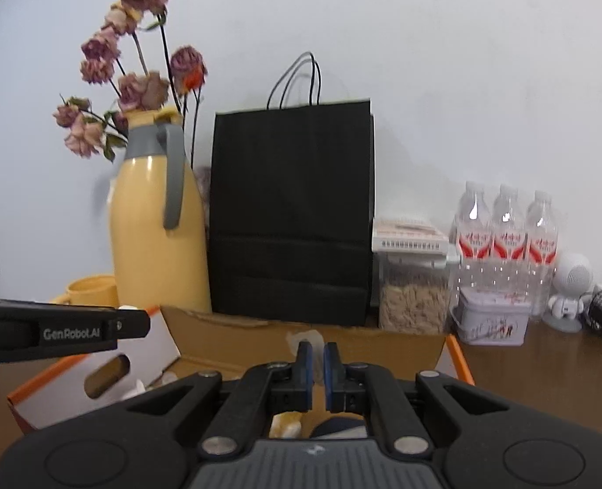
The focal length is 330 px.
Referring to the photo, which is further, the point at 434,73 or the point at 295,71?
the point at 295,71

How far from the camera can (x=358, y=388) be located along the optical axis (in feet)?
0.285

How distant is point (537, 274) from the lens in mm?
425

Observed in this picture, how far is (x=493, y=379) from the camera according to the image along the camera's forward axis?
305mm

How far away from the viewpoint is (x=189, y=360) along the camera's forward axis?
359mm

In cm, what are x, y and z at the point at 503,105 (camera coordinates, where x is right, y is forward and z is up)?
(34.1, 44.5, 24.9)

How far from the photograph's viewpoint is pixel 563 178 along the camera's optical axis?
432 mm

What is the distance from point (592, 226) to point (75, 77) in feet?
4.247

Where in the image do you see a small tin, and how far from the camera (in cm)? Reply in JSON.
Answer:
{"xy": [489, 320], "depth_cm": 38.3}

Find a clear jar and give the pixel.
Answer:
[413, 294]

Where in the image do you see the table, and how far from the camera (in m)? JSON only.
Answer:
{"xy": [557, 377], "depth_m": 0.282}

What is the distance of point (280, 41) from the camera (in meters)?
0.533

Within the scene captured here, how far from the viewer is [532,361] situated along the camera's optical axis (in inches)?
12.95

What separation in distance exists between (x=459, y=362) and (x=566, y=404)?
0.571 feet

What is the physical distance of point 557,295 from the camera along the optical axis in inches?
17.08

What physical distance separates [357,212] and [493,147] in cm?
27.9

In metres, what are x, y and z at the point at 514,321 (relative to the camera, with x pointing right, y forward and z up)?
(0.297, 0.376, -0.102)

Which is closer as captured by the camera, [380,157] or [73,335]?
[73,335]

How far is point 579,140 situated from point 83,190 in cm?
113.8
